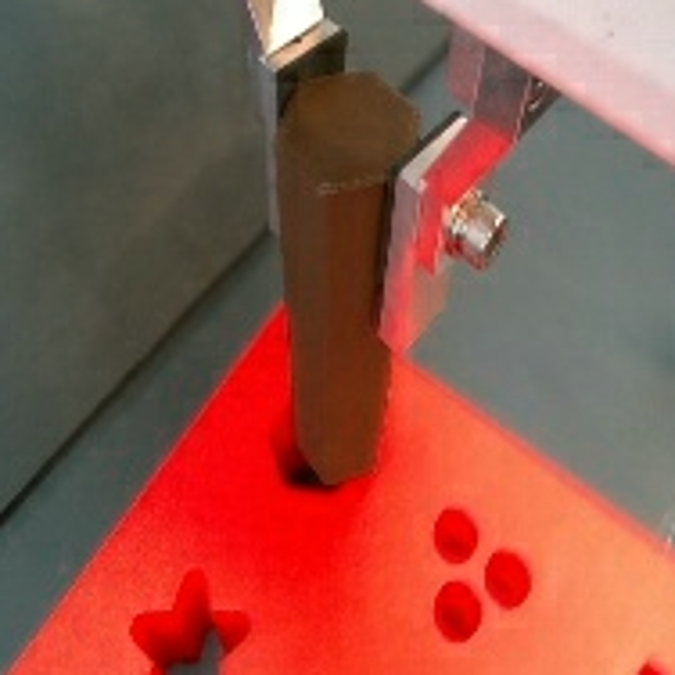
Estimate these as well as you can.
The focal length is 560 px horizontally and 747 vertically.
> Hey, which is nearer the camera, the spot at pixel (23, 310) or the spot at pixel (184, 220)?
the spot at pixel (23, 310)
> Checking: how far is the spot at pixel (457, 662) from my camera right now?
18 cm
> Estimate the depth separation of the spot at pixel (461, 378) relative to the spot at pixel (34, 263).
4 cm
